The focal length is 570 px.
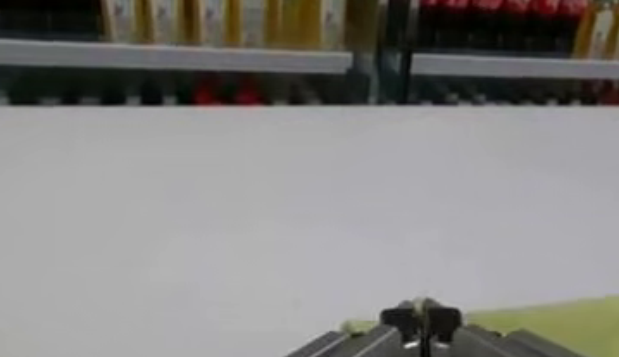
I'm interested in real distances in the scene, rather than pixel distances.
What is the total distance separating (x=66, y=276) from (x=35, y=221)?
62 mm

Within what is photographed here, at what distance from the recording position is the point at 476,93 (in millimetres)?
1332

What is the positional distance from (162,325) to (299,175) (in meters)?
0.181

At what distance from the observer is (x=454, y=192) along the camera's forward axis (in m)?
0.425

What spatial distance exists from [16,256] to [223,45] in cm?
76.6

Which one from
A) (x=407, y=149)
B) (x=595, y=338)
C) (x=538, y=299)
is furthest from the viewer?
(x=407, y=149)

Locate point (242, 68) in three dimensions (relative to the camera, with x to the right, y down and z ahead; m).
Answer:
(-0.116, -0.198, 1.048)

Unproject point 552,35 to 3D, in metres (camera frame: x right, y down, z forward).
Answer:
(0.528, -0.311, 1.174)

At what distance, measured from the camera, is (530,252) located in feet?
1.170

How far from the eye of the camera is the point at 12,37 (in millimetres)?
968

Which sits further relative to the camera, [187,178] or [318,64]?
[318,64]

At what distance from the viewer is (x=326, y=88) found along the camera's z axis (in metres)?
1.242

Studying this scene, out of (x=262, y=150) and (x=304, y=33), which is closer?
(x=262, y=150)

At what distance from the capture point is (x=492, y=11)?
44.14 inches

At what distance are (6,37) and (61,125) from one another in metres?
0.582

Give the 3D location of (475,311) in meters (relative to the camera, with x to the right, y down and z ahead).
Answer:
(0.091, 0.073, 0.302)

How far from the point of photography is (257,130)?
20.08 inches

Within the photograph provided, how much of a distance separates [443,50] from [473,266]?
86.1 centimetres

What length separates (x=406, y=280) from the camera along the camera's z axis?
1.061 feet

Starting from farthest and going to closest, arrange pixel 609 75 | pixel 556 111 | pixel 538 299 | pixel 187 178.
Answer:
pixel 609 75 > pixel 556 111 > pixel 187 178 > pixel 538 299

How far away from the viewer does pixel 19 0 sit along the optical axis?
96.3 cm

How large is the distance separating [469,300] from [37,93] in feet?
3.569

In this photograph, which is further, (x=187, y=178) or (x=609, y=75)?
(x=609, y=75)
